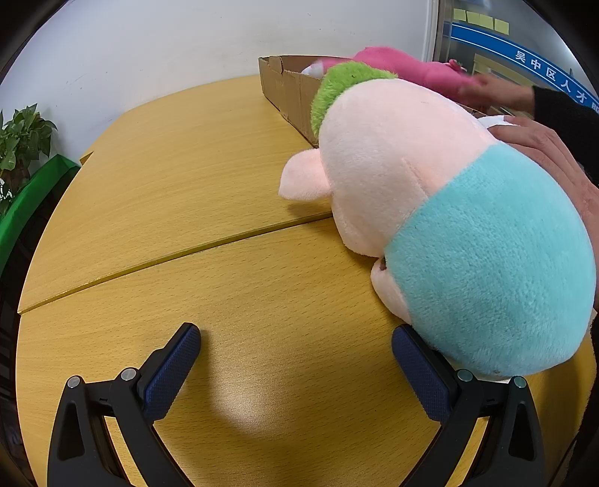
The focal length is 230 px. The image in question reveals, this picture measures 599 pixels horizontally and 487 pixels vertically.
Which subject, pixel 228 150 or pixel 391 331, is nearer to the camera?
pixel 391 331

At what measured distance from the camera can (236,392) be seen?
0.100 metres

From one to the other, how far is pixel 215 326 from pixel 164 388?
0.056m

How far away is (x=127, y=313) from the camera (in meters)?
0.123

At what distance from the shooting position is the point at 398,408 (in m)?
0.093

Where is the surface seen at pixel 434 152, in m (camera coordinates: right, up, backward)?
(0.051, 0.039, -0.068)

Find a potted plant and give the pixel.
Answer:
(23, 146)

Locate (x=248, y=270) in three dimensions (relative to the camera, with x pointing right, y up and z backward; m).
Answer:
(-0.031, -0.008, -0.144)

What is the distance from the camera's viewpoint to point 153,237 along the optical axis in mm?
161

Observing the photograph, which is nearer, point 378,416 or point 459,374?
point 459,374

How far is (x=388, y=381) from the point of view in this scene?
10.3cm

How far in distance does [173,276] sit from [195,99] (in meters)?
0.556

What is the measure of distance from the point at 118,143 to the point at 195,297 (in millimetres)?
439

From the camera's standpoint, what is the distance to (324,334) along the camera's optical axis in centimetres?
11.9

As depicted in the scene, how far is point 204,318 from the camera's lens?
0.407 ft

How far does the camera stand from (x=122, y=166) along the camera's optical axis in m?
0.248

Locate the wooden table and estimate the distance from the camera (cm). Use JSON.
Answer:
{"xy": [187, 187], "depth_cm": 19.9}

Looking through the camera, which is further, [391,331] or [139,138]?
[139,138]

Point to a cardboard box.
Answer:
(288, 94)

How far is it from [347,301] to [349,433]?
7.5 centimetres

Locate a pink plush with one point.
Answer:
[393, 64]
